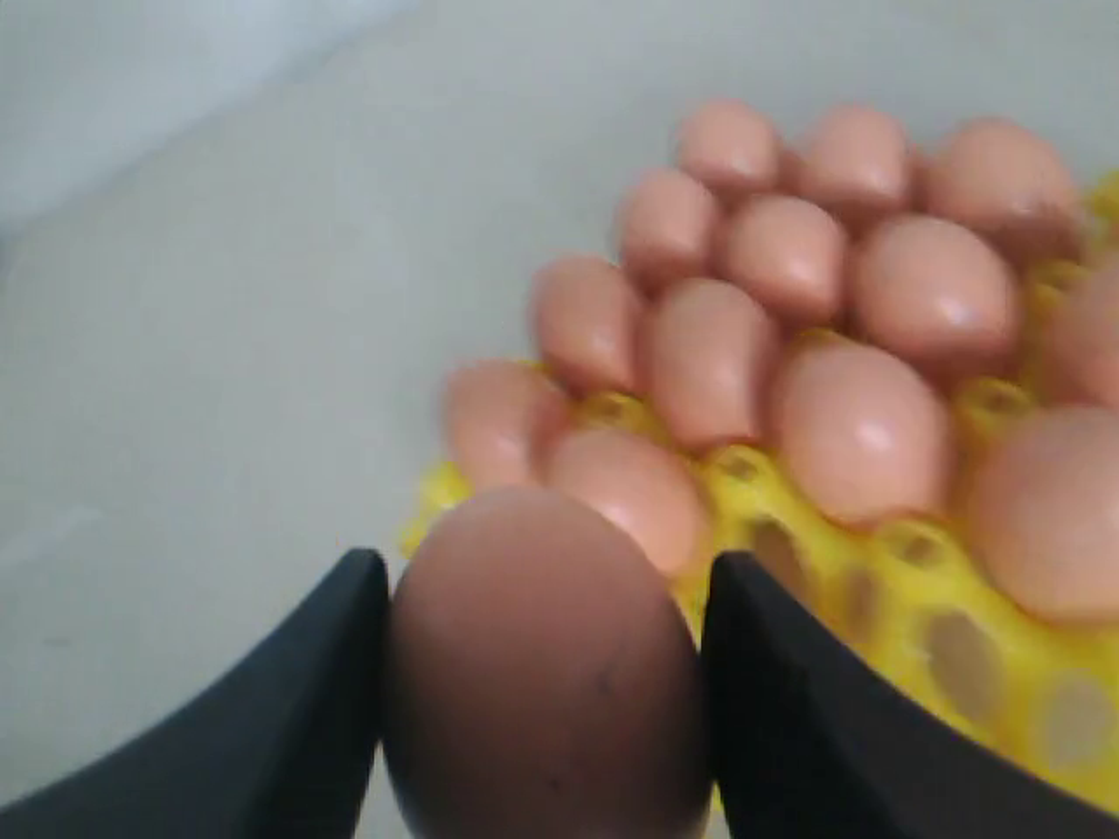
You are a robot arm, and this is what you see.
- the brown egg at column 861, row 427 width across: 4.3 centimetres.
